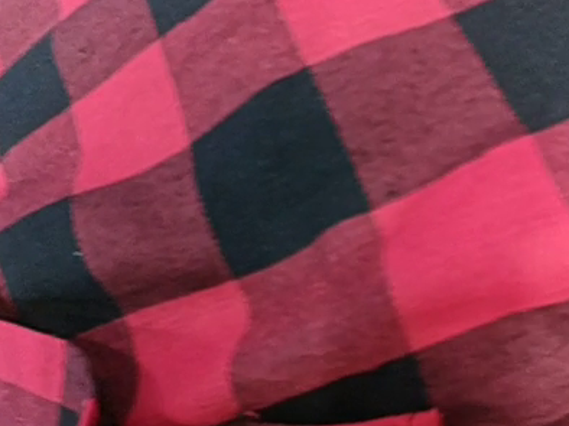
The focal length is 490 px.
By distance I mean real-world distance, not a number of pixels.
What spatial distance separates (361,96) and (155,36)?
0.242 ft

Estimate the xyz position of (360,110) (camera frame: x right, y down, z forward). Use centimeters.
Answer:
(1.8, -2.5, 11.3)

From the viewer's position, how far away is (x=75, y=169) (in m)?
0.14

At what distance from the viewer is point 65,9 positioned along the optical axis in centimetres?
16.8

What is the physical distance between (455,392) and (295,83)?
0.08 meters

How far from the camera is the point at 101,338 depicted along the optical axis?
136 millimetres

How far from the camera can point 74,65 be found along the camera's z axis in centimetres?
15.9

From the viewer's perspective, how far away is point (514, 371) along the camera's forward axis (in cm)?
8.9

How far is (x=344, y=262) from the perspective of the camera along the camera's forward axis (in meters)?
0.10

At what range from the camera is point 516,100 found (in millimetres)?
100

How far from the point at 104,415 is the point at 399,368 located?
8.1 cm

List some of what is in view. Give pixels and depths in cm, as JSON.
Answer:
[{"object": "red-and-black shirt", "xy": [318, 169], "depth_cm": 11.4}]

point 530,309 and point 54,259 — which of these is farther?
point 54,259

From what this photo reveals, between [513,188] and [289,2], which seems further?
[289,2]

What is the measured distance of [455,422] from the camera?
0.09 m

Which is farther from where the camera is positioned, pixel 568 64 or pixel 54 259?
pixel 54 259

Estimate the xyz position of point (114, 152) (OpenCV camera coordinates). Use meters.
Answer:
(-0.051, -0.018, 0.140)

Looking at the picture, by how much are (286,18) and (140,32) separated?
5.3 cm
